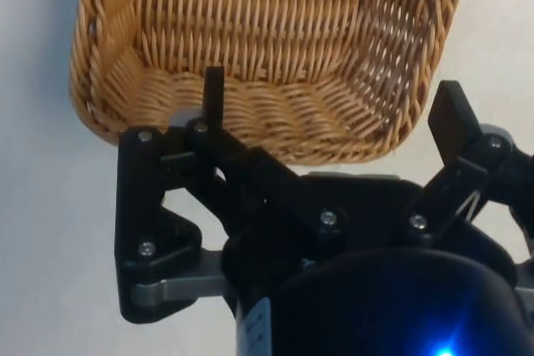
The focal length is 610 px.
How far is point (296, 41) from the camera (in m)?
0.359
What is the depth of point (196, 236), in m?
0.150
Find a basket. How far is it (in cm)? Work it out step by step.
Position in the image: (264, 117)
Edges: (72, 44), (444, 44)
Size in the image = 444 − 72 = 372 px
True size ≈ 19.2 cm
Distance from the camera = focal length × true size ÷ size in the image = 610 × 19.2 ÷ 372 = 31.5 cm
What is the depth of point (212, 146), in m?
0.173
